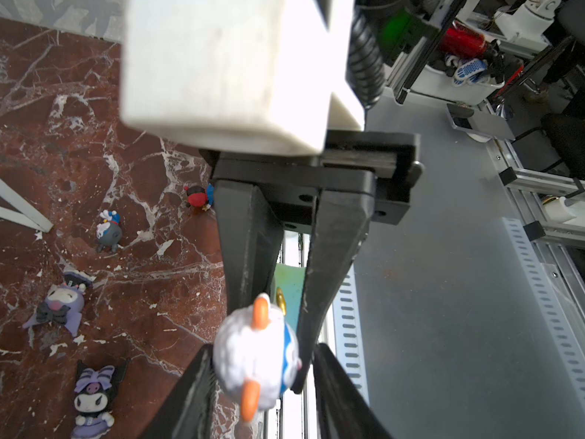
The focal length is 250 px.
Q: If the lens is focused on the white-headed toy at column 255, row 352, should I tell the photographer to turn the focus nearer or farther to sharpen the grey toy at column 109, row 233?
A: farther
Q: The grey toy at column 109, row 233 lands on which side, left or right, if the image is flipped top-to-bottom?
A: left
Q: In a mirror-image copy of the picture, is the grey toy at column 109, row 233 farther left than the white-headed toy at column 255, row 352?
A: no
